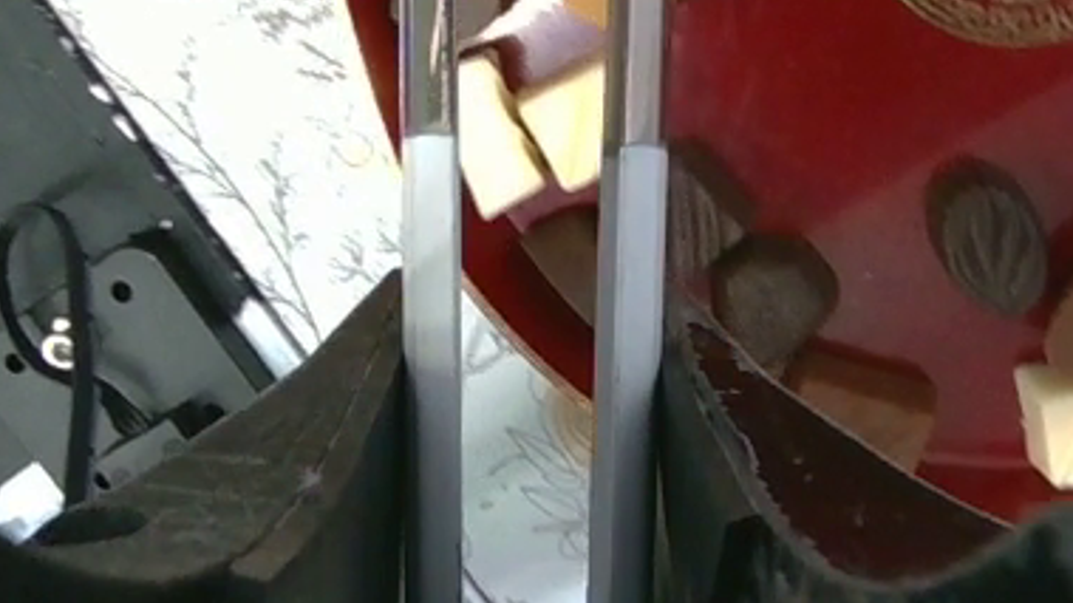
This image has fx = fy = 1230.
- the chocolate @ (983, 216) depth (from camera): 27.0 cm
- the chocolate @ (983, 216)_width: 2.3 cm
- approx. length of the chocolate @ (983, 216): 3.6 cm
